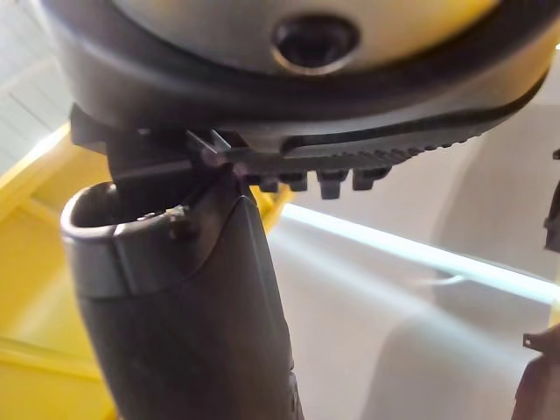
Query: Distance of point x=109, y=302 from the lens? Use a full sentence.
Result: The camera sees point x=109, y=302 at a depth of 0.054 m.
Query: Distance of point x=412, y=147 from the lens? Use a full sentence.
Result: The camera sees point x=412, y=147 at a depth of 0.069 m.
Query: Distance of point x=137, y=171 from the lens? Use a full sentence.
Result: The camera sees point x=137, y=171 at a depth of 0.057 m.
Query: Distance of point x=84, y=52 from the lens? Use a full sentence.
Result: The camera sees point x=84, y=52 at a depth of 0.045 m.
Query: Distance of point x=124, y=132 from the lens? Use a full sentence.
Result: The camera sees point x=124, y=132 at a depth of 0.059 m.
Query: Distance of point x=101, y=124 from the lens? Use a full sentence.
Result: The camera sees point x=101, y=124 at a depth of 0.060 m.
